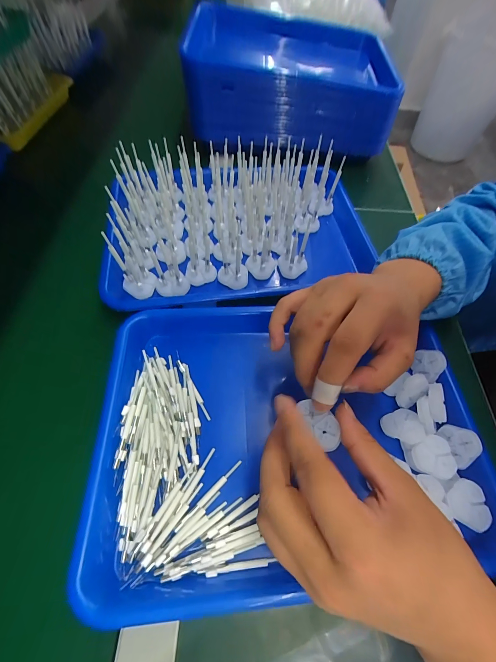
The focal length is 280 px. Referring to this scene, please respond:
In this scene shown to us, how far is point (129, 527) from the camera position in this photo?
0.689 ft

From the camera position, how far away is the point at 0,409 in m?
0.663

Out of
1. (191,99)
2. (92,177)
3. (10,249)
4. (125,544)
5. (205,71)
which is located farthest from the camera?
(92,177)

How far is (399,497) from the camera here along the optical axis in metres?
0.144

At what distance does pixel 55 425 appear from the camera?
2.298 feet

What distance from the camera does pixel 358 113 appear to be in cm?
45.0

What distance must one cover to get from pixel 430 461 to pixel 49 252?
0.767 m

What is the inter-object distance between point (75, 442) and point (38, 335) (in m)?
0.272

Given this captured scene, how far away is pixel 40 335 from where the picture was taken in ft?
2.262

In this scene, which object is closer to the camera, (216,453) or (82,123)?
(216,453)

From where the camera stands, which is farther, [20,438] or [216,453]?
[20,438]

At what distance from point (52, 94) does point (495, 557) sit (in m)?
0.868

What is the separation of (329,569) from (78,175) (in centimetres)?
80.3

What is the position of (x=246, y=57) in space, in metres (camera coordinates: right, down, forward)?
(0.004, -0.471, 0.533)

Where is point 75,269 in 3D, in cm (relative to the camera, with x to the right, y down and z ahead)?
(-38.4, -13.1, 68.0)

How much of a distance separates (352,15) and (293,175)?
2.491 ft

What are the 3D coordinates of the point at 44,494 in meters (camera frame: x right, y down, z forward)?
(-0.459, 0.382, 0.648)

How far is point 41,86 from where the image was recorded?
54.4 cm

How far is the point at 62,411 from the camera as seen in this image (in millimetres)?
711

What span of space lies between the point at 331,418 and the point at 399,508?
63 mm

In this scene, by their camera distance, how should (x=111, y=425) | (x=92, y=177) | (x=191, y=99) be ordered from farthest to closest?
(x=92, y=177)
(x=191, y=99)
(x=111, y=425)

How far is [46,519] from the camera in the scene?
2.061 feet

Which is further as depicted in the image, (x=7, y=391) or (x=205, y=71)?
(x=7, y=391)
